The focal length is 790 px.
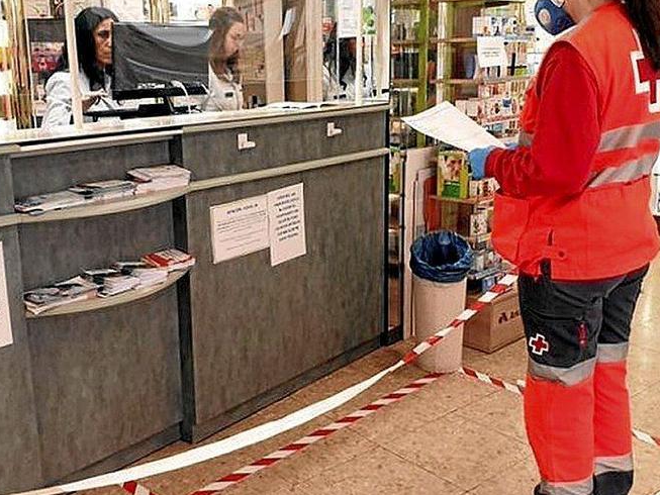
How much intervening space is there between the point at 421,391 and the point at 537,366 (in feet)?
4.43

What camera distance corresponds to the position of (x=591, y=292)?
232 cm

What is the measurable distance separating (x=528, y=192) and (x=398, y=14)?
7.14 ft

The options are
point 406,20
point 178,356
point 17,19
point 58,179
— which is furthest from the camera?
point 17,19

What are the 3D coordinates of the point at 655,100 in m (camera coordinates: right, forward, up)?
(0.92, 2.29, 0.42)

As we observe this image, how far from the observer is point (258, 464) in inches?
120

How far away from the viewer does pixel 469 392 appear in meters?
3.71

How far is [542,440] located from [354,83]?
2.25m

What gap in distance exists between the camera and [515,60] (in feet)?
14.2

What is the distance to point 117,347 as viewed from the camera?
114 inches

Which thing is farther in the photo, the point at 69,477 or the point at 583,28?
the point at 69,477

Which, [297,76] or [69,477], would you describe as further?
[297,76]

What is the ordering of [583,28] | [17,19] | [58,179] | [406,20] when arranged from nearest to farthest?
[583,28] → [58,179] → [406,20] → [17,19]

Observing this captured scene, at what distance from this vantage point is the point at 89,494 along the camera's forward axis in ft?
9.25

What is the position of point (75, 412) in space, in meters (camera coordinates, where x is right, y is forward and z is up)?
(-0.92, 2.79, -0.60)

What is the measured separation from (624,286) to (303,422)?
138cm

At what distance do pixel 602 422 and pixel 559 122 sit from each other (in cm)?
102

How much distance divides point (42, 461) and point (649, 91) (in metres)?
2.29

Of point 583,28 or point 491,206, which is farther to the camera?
point 491,206

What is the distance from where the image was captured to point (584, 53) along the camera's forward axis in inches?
82.1

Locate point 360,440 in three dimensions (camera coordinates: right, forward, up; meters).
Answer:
(0.12, 3.24, -0.80)

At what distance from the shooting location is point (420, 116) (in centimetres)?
296

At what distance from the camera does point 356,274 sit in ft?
13.0
